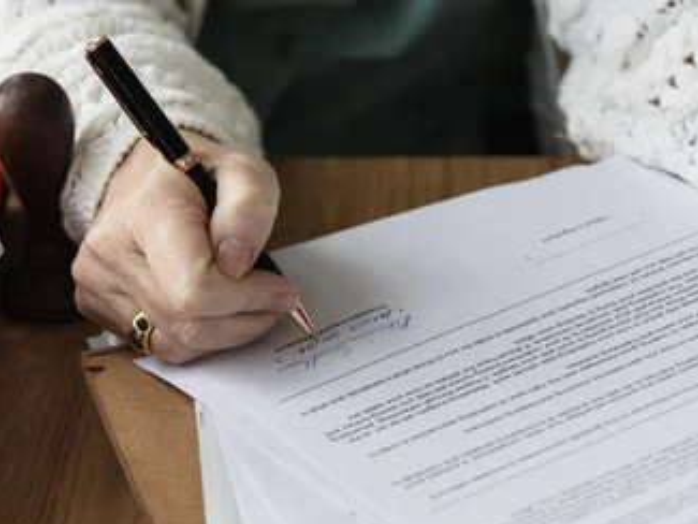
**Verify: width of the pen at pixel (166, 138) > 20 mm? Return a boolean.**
False

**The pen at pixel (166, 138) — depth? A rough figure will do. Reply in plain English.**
The distance from the camera to the pen at pixel (166, 138) is 789 mm.

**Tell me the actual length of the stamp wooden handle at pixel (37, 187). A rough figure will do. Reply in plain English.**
Tip to tip, the stamp wooden handle at pixel (37, 187) measures about 96 mm.

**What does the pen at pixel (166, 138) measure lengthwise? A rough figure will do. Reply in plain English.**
The true length of the pen at pixel (166, 138), not its pixel size, is 131 mm.

